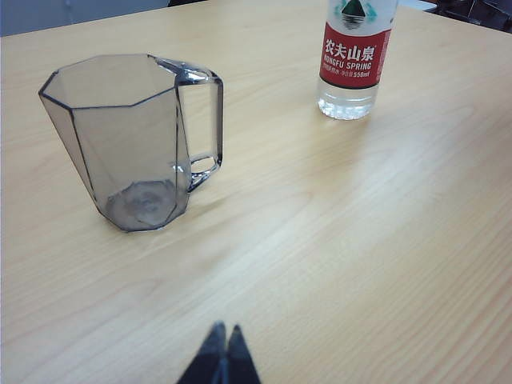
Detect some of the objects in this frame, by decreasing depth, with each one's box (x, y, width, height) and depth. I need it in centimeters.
1. plastic water bottle: [318, 0, 80, 120]; 33.3 cm
2. transparent gray plastic mug: [39, 54, 184, 178]; 19.8 cm

